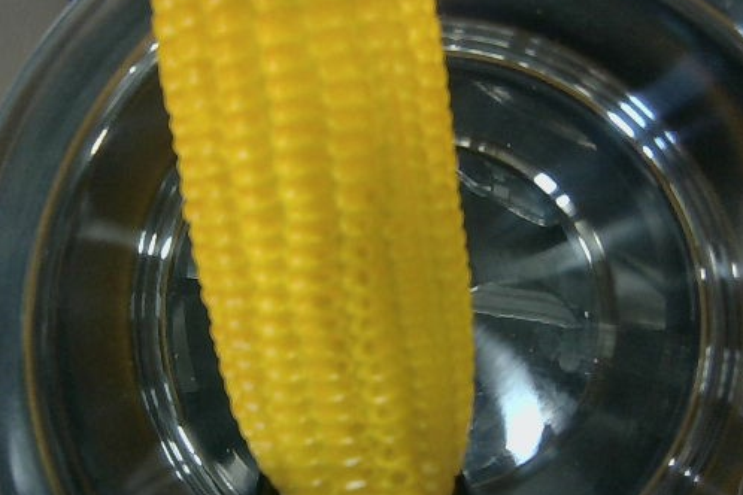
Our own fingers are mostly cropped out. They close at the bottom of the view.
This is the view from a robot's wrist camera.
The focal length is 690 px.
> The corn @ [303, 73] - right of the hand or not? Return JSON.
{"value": false}
